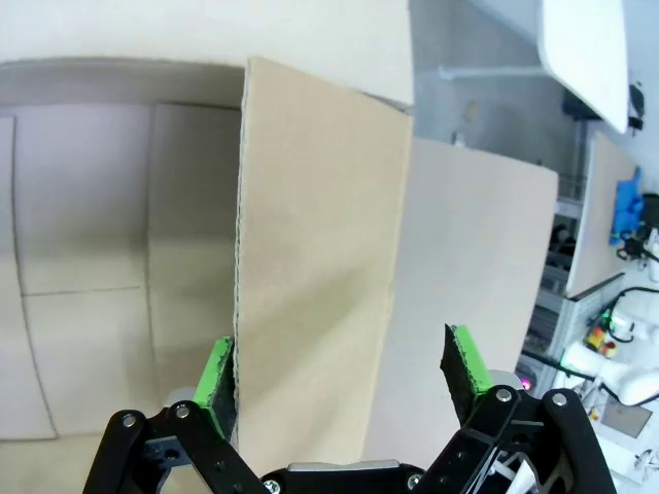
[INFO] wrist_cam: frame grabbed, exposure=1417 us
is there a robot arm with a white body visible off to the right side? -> Yes, there's a white robot arm at the right edge.
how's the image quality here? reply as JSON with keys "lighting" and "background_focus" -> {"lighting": "bright", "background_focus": "slightly soft"}
Does the box at column 83, row 258 sit beyond the 13 centimetres mark from the camera? Answer yes or no. -> Yes.
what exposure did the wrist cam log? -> The wrist cam logged an exposure of 1417 us.
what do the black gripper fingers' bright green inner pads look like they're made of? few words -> Foam or a soft rubbery material
